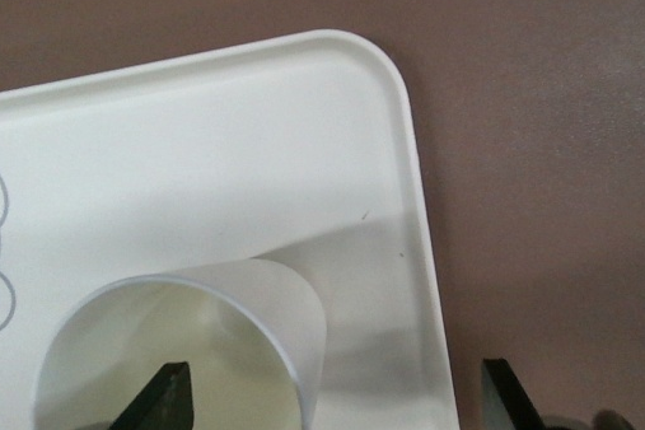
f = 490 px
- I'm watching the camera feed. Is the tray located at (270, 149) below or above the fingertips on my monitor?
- Above
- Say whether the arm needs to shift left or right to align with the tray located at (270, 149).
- Left
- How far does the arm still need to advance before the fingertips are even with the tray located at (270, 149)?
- ~5.2 centimetres
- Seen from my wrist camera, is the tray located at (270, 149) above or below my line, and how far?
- Up by 7.1 centimetres
